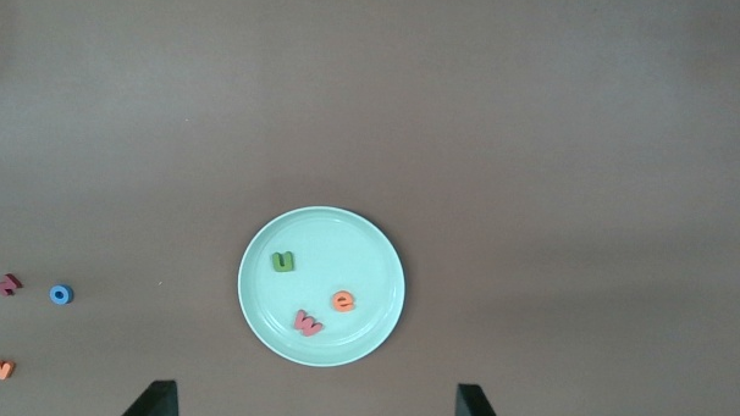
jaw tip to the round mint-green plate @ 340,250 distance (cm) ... 41
